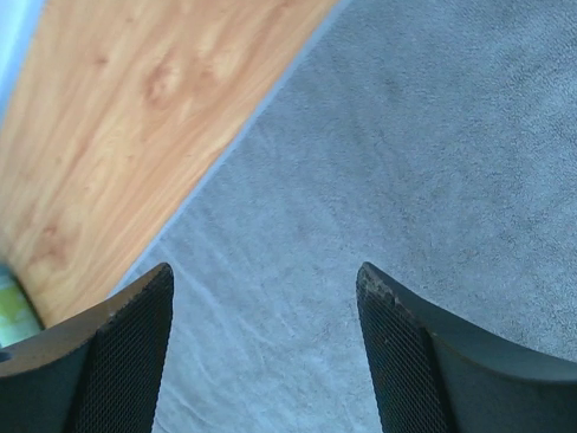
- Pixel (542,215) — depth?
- About 10.8 in
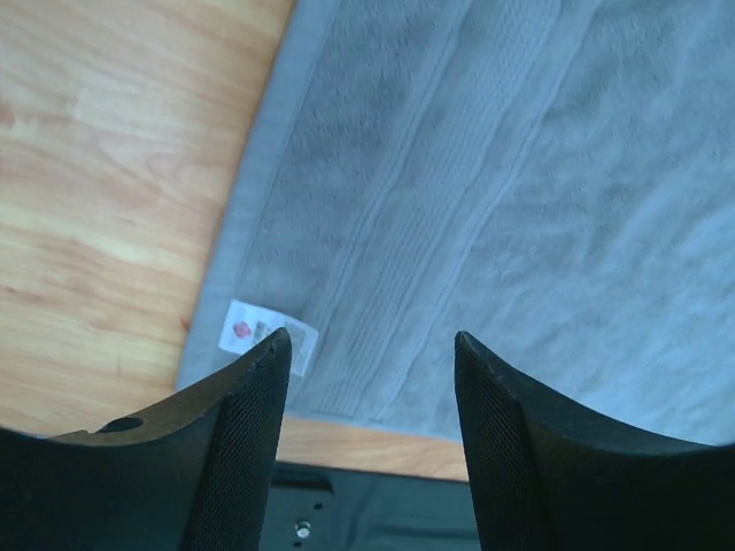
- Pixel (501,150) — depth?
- About 9.4 in
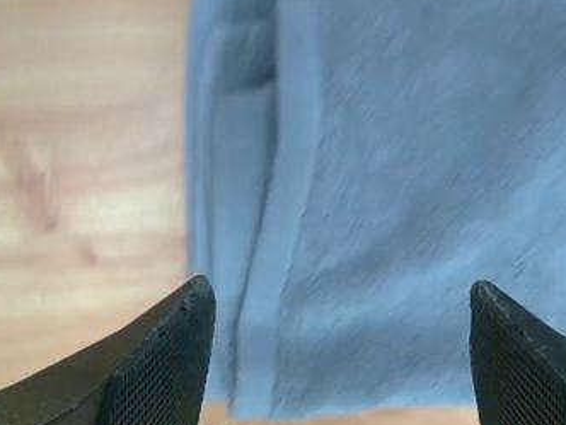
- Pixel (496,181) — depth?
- About 9.9 in
